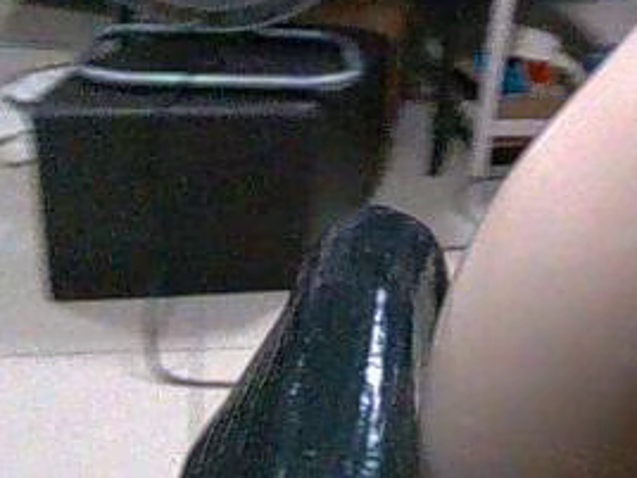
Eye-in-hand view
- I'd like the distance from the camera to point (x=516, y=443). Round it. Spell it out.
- Six centimetres.
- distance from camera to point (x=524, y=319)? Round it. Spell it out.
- Six centimetres.
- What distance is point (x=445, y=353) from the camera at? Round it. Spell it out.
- Six centimetres.
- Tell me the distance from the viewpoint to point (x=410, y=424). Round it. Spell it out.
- Seven centimetres.
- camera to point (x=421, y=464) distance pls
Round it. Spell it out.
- Six centimetres.
